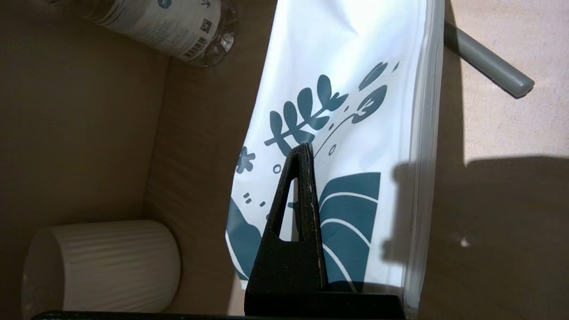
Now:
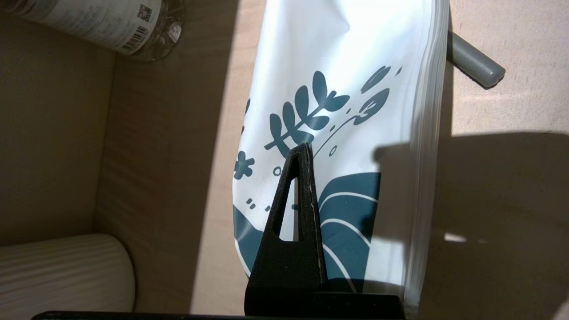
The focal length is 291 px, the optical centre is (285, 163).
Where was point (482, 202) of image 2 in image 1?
[509, 198]
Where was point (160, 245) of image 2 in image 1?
[204, 232]
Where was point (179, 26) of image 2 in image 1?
[232, 36]
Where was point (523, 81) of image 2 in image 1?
[551, 92]
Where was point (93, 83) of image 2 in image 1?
[150, 85]
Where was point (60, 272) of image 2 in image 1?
[121, 248]
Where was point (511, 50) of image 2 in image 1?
[540, 64]
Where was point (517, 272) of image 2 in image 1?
[541, 262]
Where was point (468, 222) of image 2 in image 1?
[496, 216]
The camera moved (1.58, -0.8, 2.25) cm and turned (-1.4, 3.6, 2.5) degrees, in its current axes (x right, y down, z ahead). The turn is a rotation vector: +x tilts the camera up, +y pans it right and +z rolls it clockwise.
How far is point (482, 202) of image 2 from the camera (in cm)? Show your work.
Match in image 1: (509, 198)
Lens distortion: small
Corrected for the turn = (509, 198) rotated by (1.4, -3.6, -2.5) degrees = (482, 180)
Disparity in y = 180 - 202 = -22 px
Pixels from centre = 180 - 163 = 17 px
Depth = (focal length · move down - pixels from centre · move ahead) / disparity = (291 · (-0.8) - 17 · 2.25) / (-22) = (-232.8 - 38.25) / (-22) = -271.05 / (-22) = 12.3 cm
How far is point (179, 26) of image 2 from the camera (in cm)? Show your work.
Match in image 1: (232, 36)
Lens distortion: small
Corrected for the turn = (232, 36) rotated by (1.4, -3.6, -2.5) degrees = (206, 28)
Disparity in x = 206 - 179 = 27 px
Pixels from centre = 206 - 285 = -79 px
Depth = (focal length · move right - pixels from centre · move ahead) / disparity = (291 · 1.58 - (-79) · 2.25) / 27 = (459.78 - (-177.75)) / 27 = 637.53 / 27 = 23.6 cm
